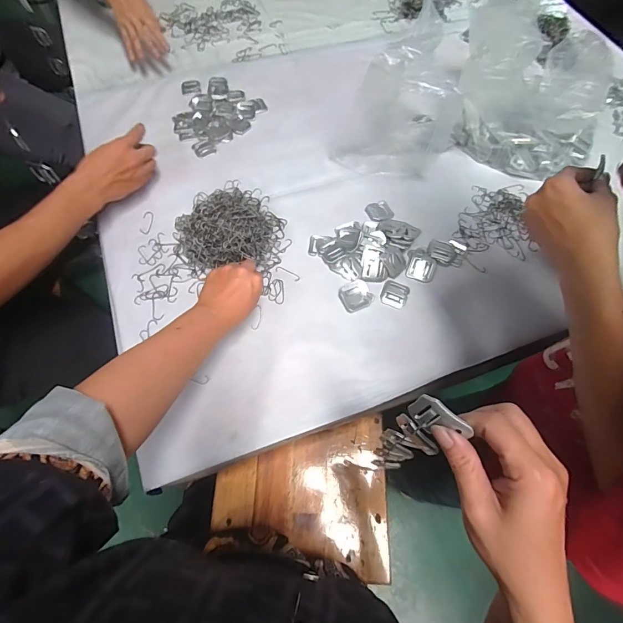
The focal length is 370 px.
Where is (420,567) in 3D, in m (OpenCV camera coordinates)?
(0.325, 0.760, 1.100)

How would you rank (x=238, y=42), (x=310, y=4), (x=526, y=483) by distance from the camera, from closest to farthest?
1. (x=526, y=483)
2. (x=238, y=42)
3. (x=310, y=4)

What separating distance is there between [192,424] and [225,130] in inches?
21.85

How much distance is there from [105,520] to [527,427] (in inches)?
11.99

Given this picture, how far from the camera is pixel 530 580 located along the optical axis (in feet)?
0.715

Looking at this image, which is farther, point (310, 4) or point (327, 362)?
point (310, 4)

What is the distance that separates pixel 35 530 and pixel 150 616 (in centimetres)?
8.5

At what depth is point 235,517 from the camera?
587 millimetres

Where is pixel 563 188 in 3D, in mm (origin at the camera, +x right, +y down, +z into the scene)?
(235, -114, 346)

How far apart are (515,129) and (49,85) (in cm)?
121.5

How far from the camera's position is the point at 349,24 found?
921 mm

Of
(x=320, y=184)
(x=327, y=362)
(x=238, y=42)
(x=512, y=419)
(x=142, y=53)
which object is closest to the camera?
(x=512, y=419)

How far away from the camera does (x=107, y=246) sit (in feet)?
1.978

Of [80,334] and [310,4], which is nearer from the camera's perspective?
[80,334]

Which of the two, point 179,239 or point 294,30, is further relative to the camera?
point 294,30

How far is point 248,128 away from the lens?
0.731m

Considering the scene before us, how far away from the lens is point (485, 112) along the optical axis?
682mm

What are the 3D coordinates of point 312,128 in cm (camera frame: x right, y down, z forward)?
(0.2, -36.4, 73.7)

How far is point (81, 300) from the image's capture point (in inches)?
30.21

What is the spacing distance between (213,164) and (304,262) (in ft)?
0.905

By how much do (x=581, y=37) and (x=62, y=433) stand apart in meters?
0.895

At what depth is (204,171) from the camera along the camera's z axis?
68.1 cm

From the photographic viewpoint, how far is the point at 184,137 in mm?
714
